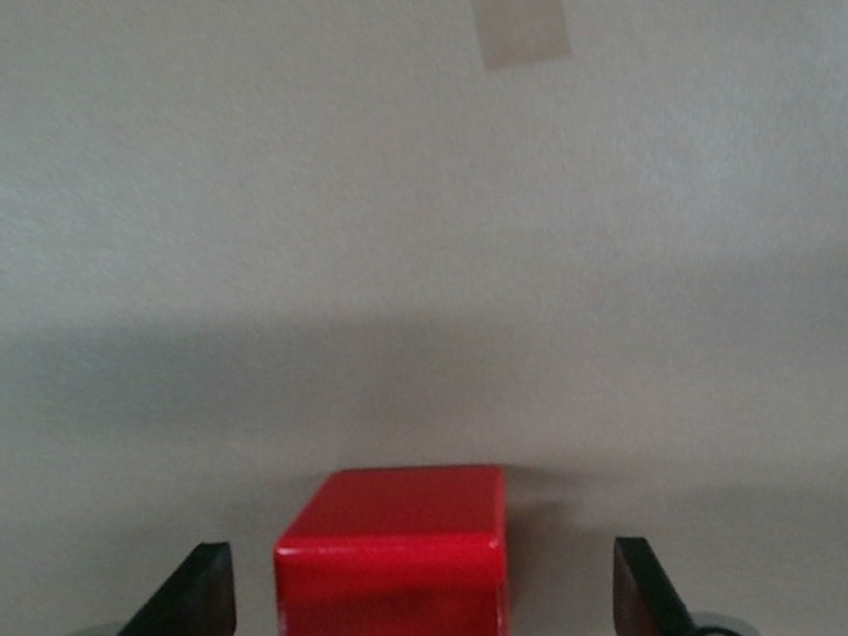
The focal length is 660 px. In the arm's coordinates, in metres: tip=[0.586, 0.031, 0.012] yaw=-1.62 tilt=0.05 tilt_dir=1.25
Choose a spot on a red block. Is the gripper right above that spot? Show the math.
Red block: pixel (394, 584)
Where the gripper would land: (427, 554)
Error right in the picture ≈ -0.003 m
Error up in the picture ≈ 0.006 m, after correcting for the viewing angle (in raw pixels, the point is below the landing spot)
Picture right, in the arm's axes = (cos(yaw), sin(yaw)) = (cos(-1.62), sin(-1.62)) = (-0.049, -0.999)
Picture up, in the arm's axes = (-sin(yaw), cos(yaw)) = (0.999, -0.049)
Move = error right * picture right + error up * picture up = -0.003 * (-0.049, -0.999) + 0.006 * (0.999, -0.049) = (0.006, 0.003) m
Goal = tip + move = (0.586, 0.031) + (0.006, 0.003) = (0.592, 0.034) m
Distance to move = sqrt(0.006^2 + 0.003^2) = 0.007 m
Lined up (within 0.02 m)? 0.007 < 0.02, so yes
